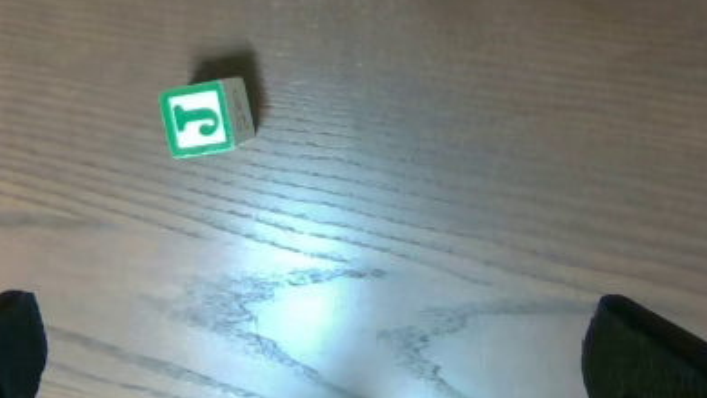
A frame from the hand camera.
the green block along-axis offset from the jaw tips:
15 cm.
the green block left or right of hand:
Left.
